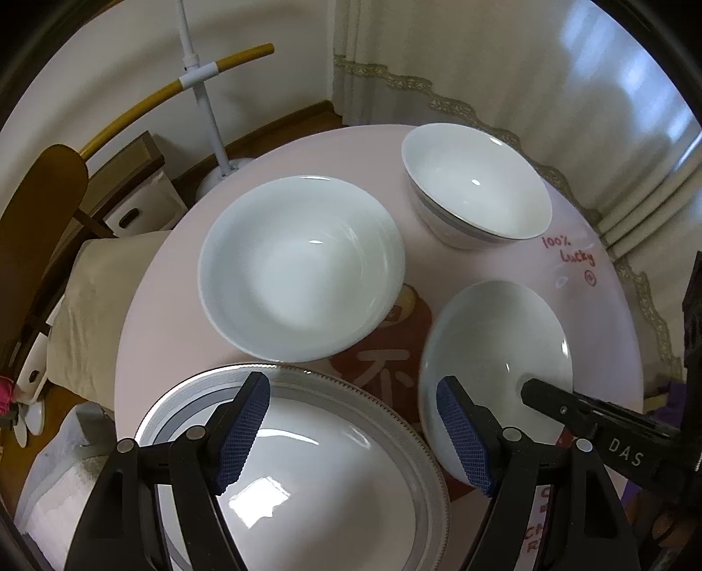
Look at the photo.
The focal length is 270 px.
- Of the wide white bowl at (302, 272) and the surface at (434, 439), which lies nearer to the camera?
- The surface at (434, 439)
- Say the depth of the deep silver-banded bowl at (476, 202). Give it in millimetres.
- Roughly 254 mm
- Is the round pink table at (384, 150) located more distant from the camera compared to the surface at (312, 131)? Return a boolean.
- False
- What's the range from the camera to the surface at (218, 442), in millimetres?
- Roughly 66 mm
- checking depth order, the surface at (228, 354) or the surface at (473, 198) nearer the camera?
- The surface at (228, 354)
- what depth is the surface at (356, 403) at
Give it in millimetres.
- Roughly 172 mm
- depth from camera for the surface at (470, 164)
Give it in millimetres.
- Roughly 249 mm
